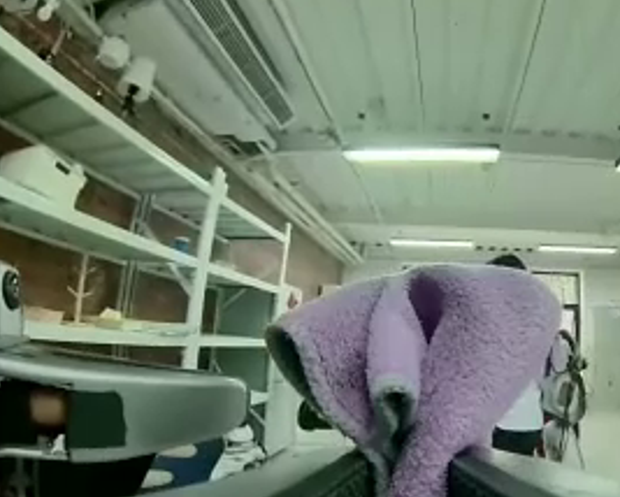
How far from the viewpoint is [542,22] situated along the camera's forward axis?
1.586 metres

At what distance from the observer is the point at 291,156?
3.464 metres

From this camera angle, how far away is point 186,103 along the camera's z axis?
262.6 cm

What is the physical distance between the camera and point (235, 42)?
2036 mm

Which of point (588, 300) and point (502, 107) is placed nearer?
point (502, 107)

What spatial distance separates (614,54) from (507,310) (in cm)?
268.6

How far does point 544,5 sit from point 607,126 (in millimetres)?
1416

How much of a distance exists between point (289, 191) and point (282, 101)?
49.42 inches

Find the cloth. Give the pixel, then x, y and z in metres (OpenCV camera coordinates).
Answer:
(416, 416), at (0.028, 0.048, 0.088)

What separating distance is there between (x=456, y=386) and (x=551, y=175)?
391.5cm

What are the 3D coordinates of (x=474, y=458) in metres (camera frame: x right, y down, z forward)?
(0.043, 0.060, 0.080)

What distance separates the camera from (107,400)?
0.112 meters

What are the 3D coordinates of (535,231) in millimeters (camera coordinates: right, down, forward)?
(3035, -281, 4091)

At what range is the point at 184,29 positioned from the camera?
1912 millimetres

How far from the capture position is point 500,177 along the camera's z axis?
11.062ft

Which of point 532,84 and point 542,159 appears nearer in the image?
point 532,84

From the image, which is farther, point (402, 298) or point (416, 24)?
point (416, 24)

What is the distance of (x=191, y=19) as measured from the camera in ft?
6.261
